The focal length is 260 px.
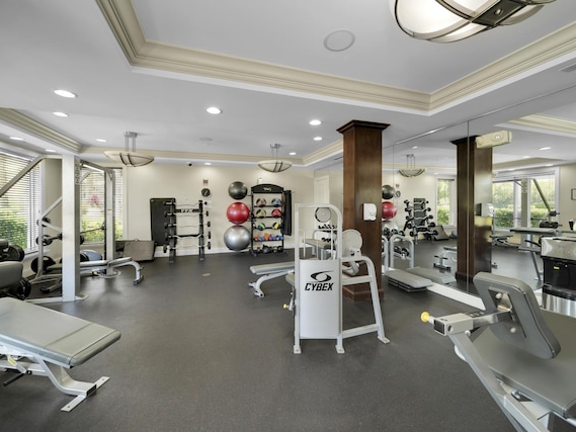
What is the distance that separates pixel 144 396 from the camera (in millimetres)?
1822

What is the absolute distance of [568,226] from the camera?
116 inches

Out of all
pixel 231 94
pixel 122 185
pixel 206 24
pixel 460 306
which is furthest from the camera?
pixel 122 185

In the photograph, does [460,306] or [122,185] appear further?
[122,185]

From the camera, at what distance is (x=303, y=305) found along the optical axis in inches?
94.9

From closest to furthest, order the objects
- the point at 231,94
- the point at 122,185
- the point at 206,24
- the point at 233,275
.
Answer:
the point at 206,24 → the point at 231,94 → the point at 233,275 → the point at 122,185

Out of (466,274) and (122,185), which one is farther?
(122,185)

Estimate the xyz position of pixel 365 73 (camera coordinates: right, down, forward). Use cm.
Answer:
(80, -147, 267)

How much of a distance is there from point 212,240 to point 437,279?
223 inches

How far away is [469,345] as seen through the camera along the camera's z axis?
1045 mm

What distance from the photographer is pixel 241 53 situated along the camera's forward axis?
2340 millimetres

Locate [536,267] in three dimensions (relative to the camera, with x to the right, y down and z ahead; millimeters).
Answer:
(3156, 659, 3321)

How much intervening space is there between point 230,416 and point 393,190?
15.5ft

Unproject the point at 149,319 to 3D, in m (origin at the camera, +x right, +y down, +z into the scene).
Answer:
(-1.67, 1.24, 3.09)

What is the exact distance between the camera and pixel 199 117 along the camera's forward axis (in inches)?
134

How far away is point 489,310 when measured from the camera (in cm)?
114

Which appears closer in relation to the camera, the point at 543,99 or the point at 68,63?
the point at 68,63

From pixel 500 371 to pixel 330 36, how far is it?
2.41 metres

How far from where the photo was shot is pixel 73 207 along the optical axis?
143 inches

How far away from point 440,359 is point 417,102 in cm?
278

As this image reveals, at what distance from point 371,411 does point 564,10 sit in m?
3.03

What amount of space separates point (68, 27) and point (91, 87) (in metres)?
0.94

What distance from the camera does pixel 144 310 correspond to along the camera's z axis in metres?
3.36
